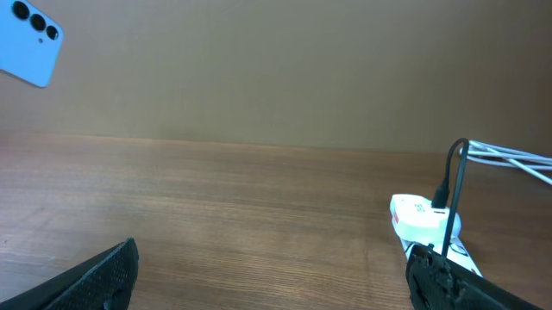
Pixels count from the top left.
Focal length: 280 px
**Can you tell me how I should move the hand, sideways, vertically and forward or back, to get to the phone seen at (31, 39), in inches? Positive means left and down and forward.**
[8.3, -2.5, 7.4]

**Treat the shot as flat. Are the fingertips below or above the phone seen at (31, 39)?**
below

